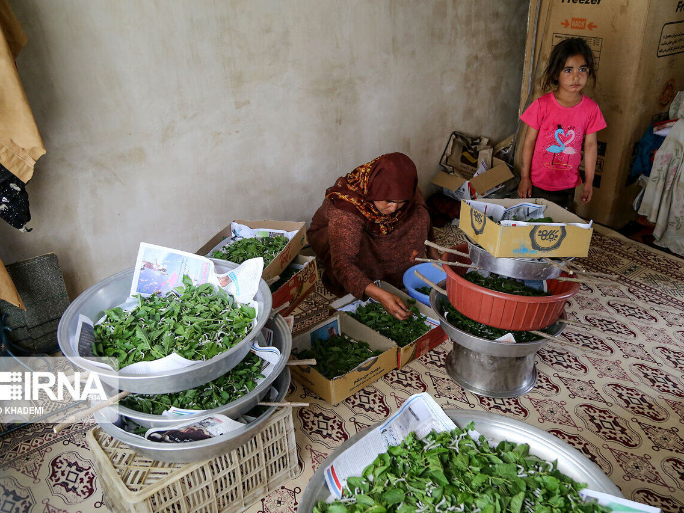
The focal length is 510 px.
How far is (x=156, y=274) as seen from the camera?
1.83 m

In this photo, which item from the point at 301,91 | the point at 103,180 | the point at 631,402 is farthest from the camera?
the point at 301,91

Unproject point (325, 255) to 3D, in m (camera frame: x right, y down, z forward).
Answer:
(-0.09, 0.00, 2.91)

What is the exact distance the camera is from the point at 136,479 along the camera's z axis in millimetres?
1507

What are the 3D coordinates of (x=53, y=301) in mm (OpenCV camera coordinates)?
(-1398, 219, 2503)

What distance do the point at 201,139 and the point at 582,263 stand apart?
7.88 feet

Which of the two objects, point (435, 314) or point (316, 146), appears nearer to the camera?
point (435, 314)

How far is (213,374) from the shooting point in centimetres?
146

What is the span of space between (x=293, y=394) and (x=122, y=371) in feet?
3.22

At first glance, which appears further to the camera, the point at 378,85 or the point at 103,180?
the point at 378,85

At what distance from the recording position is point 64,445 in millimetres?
2039

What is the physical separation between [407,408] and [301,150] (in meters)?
2.12

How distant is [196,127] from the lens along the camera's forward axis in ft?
9.05

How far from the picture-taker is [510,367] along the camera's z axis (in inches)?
84.3

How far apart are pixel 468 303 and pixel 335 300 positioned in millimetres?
1024

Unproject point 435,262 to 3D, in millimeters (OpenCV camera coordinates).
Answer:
(390, 25, 2130)

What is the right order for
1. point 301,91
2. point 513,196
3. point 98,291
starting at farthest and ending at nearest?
point 513,196
point 301,91
point 98,291

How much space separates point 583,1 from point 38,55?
3.28 metres

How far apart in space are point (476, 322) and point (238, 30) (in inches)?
76.1

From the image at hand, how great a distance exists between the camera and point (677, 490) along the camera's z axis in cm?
178

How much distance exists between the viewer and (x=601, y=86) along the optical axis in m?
3.51

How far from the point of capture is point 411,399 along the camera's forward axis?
4.80 feet
